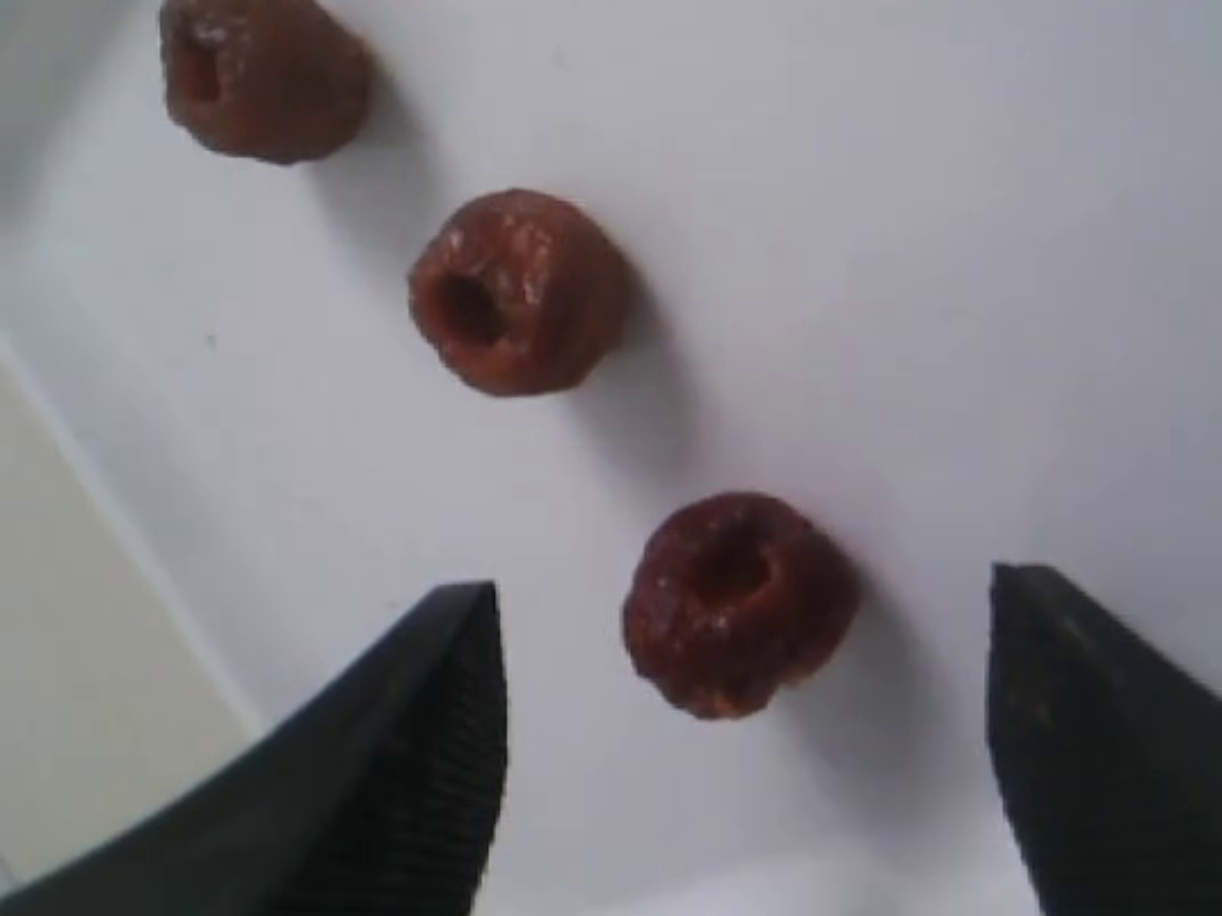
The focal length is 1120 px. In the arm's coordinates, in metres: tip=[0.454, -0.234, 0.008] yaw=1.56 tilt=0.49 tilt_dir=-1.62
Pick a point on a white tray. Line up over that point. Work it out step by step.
White tray: at (1028, 190)
Spot straight below the gripper: (783, 611)
Error right in the picture ~ 0.018 m
Error up in the picture ~ 0.047 m
Picture right, in the arm's axes = (cos(yaw), sin(yaw)) = (cos(1.56), sin(1.56)) = (0.011, 1.000)
Picture up, in the arm's axes = (-sin(yaw), cos(yaw)) = (-1.000, 0.011)
Move = error right * picture right + error up * picture up = 0.018 * (0.011, 1.000) + 0.047 * (-1.000, 0.011) = (-0.047, 0.019) m
Goal = tip + move = (0.454, -0.234) + (-0.047, 0.019) = (0.407, -0.215) m
Length of the move = sqrt((-0.047)**2 + 0.019**2) = 0.051 m
Lined up to begin with (within 0.02 m)? 0.051 >= 0.02, so no
